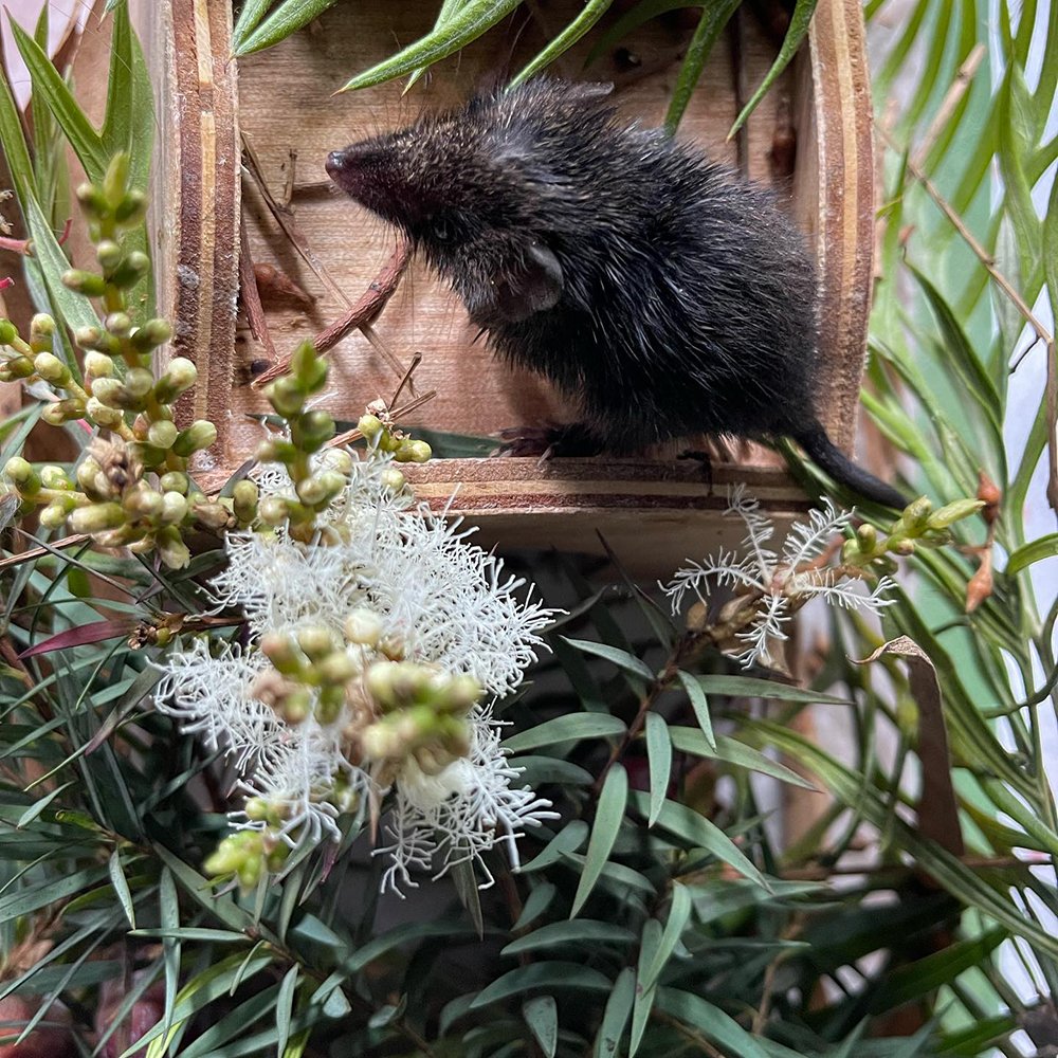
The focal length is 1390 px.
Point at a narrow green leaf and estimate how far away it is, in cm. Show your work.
Position in the image: (60, 103)
Edges: (10, 18), (103, 175)
Size in the image = sqrt((103 - 10)**2 + (175 - 18)**2) = 182 px
Physical size ~ 3.2 cm
Depth = focal length * physical size / size in the image = 1390 * 3.2 / 182 = 24.4 cm
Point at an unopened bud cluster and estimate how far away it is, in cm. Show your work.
Position in the image: (369, 695)
Edges: (261, 646), (469, 742)
Size in the image = sqrt((469 - 261)**2 + (742 - 646)**2) = 229 px
Physical size ~ 2.8 cm
Depth = focal length * physical size / size in the image = 1390 * 2.8 / 229 = 17.0 cm
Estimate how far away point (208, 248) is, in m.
0.241
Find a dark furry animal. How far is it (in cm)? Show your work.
Position in the image: (610, 269)
Edges: (403, 129), (903, 497)
Size in the image = sqrt((903 - 403)**2 + (497 - 129)**2) = 621 px
Physical size ~ 11.6 cm
Depth = focal length * physical size / size in the image = 1390 * 11.6 / 621 = 26.0 cm
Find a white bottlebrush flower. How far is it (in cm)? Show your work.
Position in the image: (414, 626)
Edges: (280, 471), (442, 871)
Size in the image = sqrt((442 - 280)**2 + (871 - 471)**2) = 432 px
Physical size ~ 6.3 cm
Depth = focal length * physical size / size in the image = 1390 * 6.3 / 432 = 20.3 cm
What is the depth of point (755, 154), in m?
0.288
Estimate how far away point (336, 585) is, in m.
0.199
